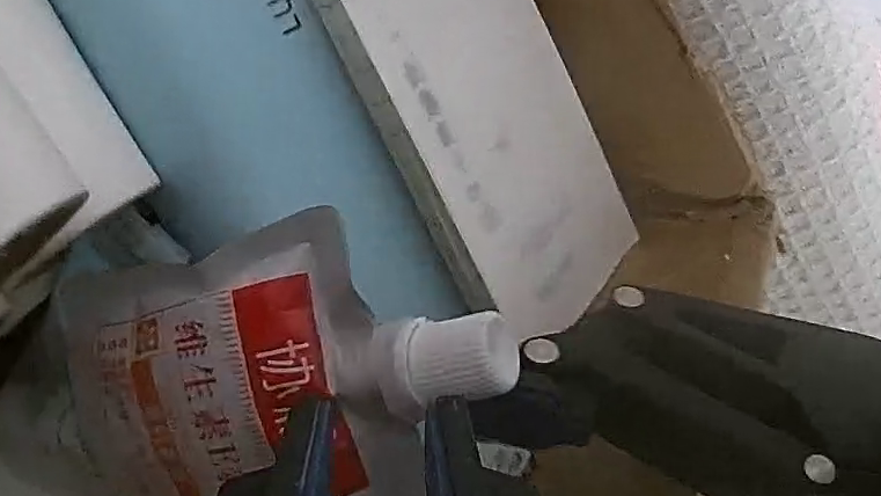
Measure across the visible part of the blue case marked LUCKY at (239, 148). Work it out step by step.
True span ≈ 4.9 cm
Endpoints: (161, 185), (355, 95)
Span in the image = sqrt((355 - 161)^2 + (185 - 95)^2) = 214 px
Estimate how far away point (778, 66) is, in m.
0.19
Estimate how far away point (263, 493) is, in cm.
9.7
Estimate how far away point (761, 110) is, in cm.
19.7
